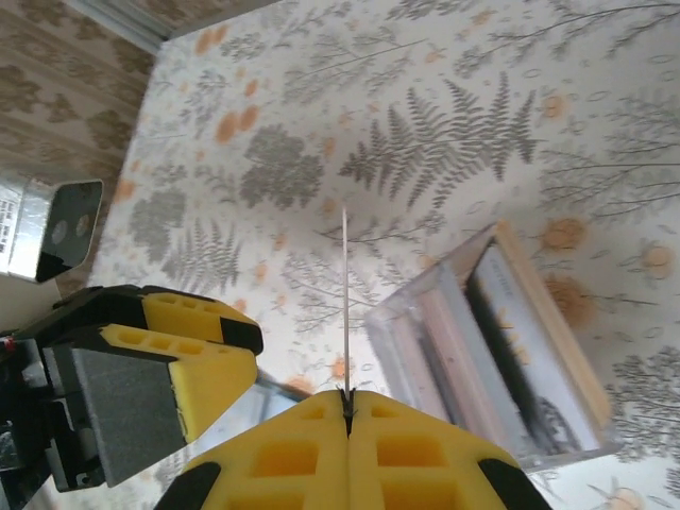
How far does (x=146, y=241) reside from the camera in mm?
560

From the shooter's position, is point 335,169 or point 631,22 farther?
point 335,169

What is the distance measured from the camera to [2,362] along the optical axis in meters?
0.152

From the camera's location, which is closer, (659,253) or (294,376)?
(659,253)

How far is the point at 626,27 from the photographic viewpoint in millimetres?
234

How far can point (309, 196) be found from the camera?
1.221 ft

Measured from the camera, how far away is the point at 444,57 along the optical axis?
0.310 m

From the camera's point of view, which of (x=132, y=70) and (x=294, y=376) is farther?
(x=132, y=70)

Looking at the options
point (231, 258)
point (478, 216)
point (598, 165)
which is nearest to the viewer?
point (598, 165)

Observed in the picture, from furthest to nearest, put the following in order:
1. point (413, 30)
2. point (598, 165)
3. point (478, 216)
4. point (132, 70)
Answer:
point (132, 70) > point (413, 30) > point (478, 216) > point (598, 165)

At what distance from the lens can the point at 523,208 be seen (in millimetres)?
251

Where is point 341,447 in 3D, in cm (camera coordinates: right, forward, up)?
(0.0, 6.6, -3.1)

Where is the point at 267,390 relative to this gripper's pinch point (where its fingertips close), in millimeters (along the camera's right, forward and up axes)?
(-66, 260, -80)

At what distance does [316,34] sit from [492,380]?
0.376 meters

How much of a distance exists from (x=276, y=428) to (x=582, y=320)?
20.1 cm

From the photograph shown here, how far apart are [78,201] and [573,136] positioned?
0.260m

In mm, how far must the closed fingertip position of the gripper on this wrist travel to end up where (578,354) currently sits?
107

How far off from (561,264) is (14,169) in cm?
26.1

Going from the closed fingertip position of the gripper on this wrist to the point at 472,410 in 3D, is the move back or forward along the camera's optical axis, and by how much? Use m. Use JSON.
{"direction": "forward", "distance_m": 0.085}

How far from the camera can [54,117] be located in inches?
25.35

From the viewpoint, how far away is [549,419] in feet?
0.538

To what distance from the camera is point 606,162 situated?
0.744 ft

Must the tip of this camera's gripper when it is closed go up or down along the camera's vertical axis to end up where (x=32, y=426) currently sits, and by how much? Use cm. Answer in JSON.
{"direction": "down", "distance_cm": 2.9}

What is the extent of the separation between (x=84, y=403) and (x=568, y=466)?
0.226 metres

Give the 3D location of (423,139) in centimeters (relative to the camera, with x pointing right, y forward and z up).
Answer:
(6.0, 30.7, 8.5)

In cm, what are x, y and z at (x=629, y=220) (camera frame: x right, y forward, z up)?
(15.0, 21.4, 1.8)
